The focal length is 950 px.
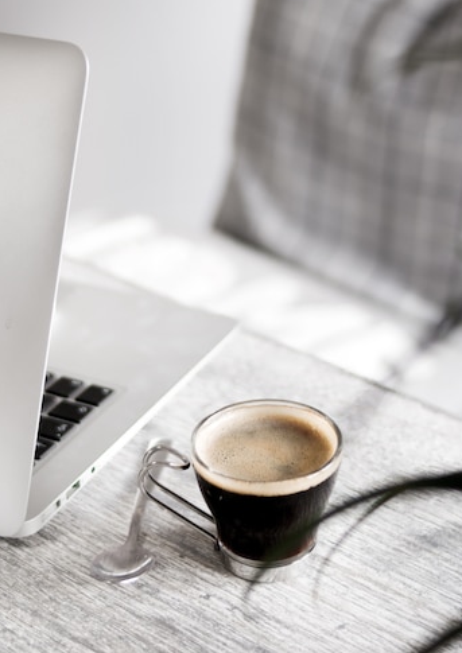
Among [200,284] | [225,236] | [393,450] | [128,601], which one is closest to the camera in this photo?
[128,601]

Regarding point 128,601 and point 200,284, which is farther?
point 200,284

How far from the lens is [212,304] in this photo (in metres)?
1.19

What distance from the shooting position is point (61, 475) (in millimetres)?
599

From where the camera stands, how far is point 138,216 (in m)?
1.27

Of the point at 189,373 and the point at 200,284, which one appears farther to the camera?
the point at 200,284

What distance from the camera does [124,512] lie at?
2.07 feet

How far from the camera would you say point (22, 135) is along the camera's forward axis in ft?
1.65

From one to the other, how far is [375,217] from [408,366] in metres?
0.25

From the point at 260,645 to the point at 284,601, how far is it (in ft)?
0.13

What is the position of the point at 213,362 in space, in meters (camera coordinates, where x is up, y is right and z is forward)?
(-0.03, -0.02, 0.82)

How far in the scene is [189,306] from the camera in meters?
0.85

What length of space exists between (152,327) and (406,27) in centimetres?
69

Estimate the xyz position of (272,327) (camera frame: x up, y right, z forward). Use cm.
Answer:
(0, 5, 122)

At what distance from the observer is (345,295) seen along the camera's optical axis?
4.46 feet

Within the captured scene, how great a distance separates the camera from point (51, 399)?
26.9 inches

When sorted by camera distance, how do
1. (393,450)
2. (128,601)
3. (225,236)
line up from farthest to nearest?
(225,236) → (393,450) → (128,601)

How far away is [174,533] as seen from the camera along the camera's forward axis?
608 millimetres

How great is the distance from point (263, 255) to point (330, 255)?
0.10 meters

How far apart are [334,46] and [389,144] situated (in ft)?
0.55

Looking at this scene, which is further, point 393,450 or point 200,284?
point 200,284

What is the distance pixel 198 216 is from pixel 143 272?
915 mm

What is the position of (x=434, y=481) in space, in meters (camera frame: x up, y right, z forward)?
(-0.05, 0.07, 0.34)
